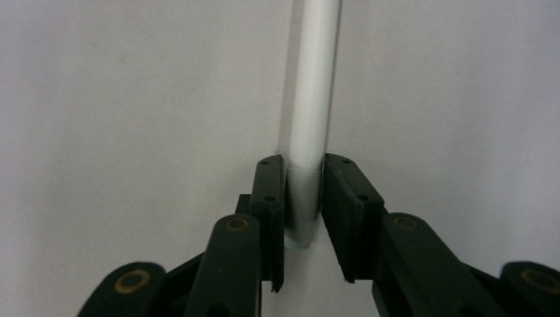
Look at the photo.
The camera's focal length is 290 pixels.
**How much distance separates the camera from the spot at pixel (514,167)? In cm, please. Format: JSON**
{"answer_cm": 11.1}

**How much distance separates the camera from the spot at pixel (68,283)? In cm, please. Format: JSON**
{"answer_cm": 11.3}

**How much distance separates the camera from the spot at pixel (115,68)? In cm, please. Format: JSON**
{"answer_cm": 11.3}

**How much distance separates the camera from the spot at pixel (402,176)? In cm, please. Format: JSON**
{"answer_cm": 11.2}

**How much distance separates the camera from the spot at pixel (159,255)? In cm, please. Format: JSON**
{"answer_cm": 11.3}

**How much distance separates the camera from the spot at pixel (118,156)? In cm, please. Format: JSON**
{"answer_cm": 11.3}

